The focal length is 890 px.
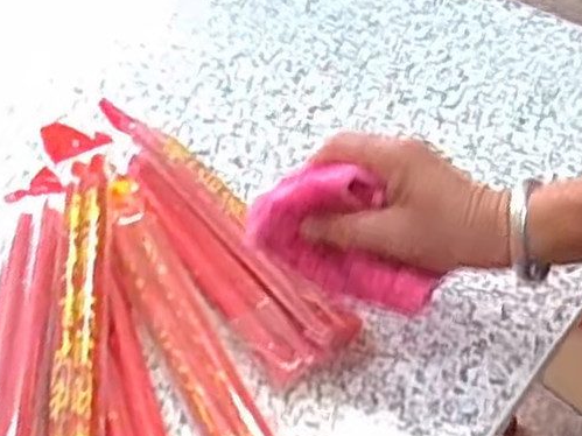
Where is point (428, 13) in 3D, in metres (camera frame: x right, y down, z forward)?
(0.128, -0.192, 0.824)

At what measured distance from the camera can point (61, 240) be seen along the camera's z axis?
2.175 ft

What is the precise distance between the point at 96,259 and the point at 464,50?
368mm

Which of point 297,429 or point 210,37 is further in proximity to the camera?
point 210,37

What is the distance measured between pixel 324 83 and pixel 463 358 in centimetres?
29.7

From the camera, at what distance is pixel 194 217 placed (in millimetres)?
675

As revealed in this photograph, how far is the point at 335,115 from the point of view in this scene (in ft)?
2.489

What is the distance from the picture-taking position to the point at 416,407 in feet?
1.882

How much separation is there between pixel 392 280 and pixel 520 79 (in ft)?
1.028

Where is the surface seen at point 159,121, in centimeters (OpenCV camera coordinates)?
(-11.1, -8.2, 77.6)

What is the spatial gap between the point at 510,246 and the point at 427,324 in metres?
0.125

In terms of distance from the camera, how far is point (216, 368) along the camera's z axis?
59.6 centimetres

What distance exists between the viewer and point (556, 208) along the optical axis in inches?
19.20

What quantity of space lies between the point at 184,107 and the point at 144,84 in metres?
0.055

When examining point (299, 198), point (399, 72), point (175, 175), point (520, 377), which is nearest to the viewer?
point (299, 198)

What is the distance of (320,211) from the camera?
1.698ft

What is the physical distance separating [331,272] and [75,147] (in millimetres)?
249

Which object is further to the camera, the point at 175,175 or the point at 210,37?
the point at 210,37

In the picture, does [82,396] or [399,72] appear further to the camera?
[399,72]

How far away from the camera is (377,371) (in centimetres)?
59.5

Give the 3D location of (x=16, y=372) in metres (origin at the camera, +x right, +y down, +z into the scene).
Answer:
(-0.175, 0.099, 0.605)

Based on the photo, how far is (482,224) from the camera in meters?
0.504

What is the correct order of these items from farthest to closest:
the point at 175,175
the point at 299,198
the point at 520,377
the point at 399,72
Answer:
the point at 399,72 > the point at 175,175 > the point at 520,377 > the point at 299,198
